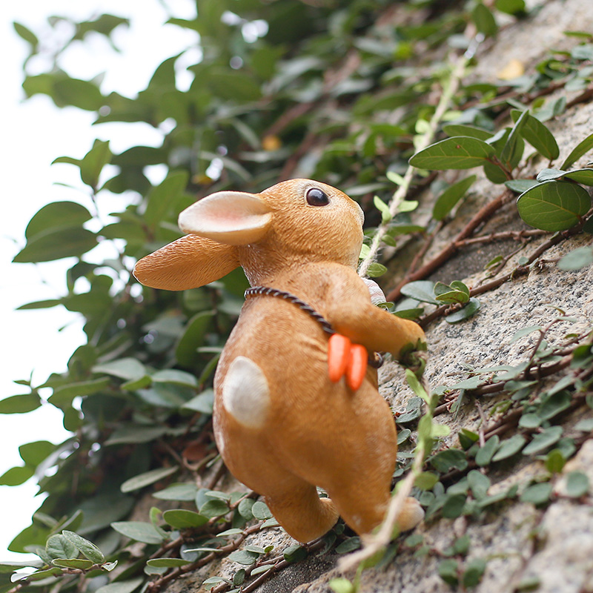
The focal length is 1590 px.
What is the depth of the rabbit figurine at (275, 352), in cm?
60.1
